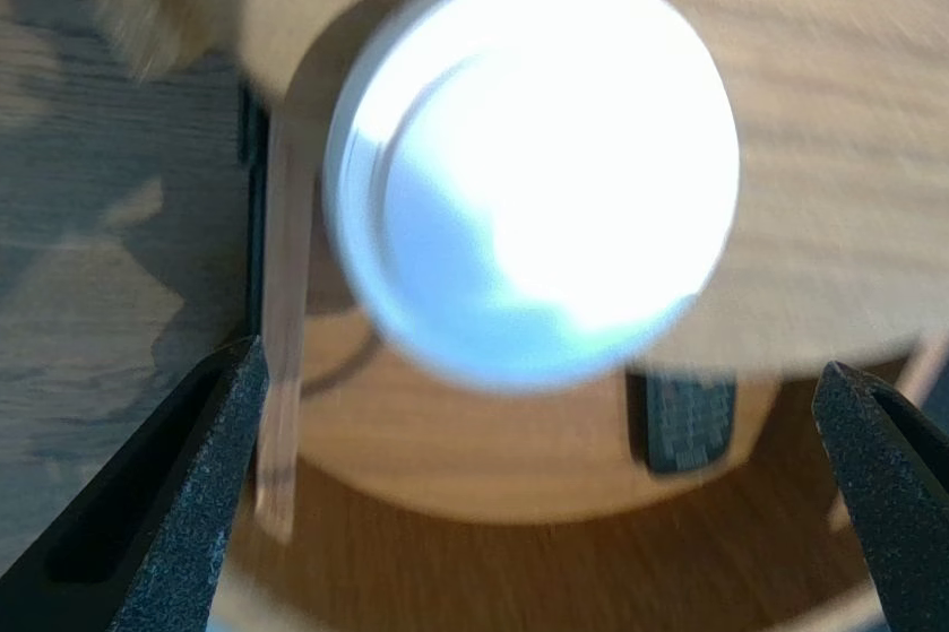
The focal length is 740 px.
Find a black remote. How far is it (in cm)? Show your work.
Location: (683, 404)
Endpoints: (630, 423), (732, 423)
Size in pixels = 732 − 630 = 102 px
Actual size ≈ 4.9 cm
Distance = focal length × actual size ÷ size in pixels = 740 × 4.9 ÷ 102 = 35.5 cm
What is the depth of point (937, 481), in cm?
9.2
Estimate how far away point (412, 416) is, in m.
0.34
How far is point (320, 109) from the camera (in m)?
0.16
